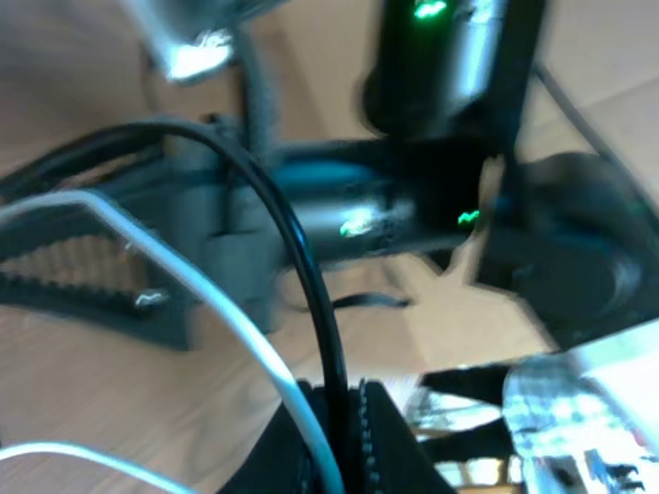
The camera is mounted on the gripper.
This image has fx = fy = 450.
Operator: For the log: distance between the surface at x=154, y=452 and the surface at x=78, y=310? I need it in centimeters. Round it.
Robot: ~33 cm
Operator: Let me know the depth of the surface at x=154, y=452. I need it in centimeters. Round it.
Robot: ~42 cm
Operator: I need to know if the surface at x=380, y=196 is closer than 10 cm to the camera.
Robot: no
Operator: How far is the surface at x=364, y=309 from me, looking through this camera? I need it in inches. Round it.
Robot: ~32 in
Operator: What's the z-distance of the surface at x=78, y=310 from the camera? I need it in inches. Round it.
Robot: ~6 in
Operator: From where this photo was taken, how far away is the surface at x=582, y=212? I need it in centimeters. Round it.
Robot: ~17 cm
